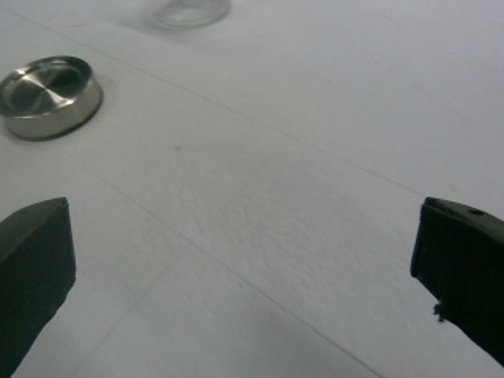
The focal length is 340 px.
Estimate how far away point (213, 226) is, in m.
0.183
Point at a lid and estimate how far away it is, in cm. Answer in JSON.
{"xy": [48, 95], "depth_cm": 23.7}
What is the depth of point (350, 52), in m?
0.261
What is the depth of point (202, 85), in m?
0.254
